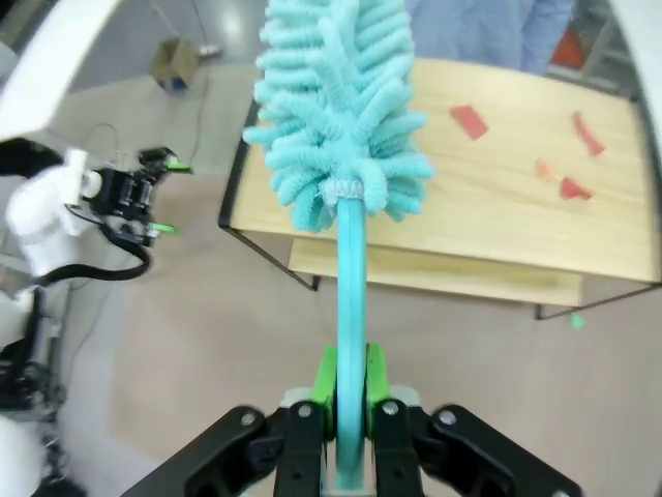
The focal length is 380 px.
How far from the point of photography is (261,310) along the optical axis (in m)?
0.671

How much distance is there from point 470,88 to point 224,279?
21.00 inches

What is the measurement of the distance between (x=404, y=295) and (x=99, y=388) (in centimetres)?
73.7

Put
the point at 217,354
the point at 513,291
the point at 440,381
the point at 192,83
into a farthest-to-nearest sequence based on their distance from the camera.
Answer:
the point at 192,83
the point at 217,354
the point at 440,381
the point at 513,291

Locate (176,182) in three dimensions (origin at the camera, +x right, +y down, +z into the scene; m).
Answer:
(-0.327, -0.172, 0.796)

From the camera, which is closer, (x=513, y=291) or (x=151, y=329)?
(x=513, y=291)

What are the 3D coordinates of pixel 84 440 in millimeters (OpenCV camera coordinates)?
(-617, 470, 763)

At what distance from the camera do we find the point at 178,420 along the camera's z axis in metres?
0.669

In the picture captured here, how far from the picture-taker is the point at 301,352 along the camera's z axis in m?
0.633

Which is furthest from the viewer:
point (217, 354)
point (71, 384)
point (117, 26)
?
point (117, 26)

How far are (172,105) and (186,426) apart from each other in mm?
863

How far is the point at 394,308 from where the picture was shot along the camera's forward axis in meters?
0.608

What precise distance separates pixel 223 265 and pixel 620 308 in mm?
725

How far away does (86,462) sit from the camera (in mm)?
750

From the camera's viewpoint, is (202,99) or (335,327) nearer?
(335,327)

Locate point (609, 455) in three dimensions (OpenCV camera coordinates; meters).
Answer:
(0.483, 0.329, 0.436)

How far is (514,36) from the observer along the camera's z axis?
1.603 ft

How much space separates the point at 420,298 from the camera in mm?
599

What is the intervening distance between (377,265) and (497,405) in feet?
1.017

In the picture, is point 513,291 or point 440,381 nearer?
point 513,291

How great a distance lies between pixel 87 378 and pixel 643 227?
1.123 m

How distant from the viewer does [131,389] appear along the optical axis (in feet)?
2.355

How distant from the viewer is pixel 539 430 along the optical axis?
491 millimetres
